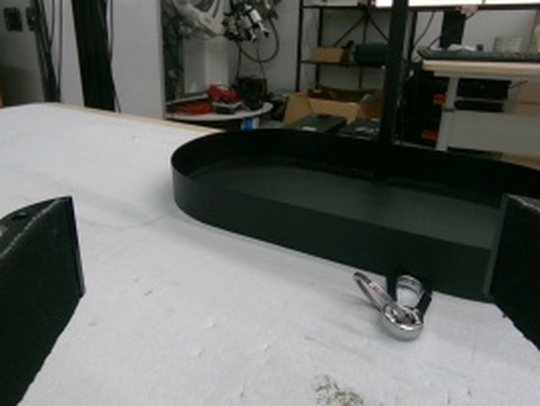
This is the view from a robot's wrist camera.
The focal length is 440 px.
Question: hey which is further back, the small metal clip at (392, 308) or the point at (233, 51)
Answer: The point at (233, 51).

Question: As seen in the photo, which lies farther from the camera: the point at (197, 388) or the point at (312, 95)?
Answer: The point at (312, 95).

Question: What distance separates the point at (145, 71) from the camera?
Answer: Approx. 253.3 centimeters.

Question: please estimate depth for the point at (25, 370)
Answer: Approx. 6.6 centimeters.

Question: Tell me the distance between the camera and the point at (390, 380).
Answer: Approx. 17.8 centimeters.

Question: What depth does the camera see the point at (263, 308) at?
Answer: Approx. 21.7 centimeters.

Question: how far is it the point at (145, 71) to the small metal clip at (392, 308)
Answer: Approx. 259.6 centimeters.

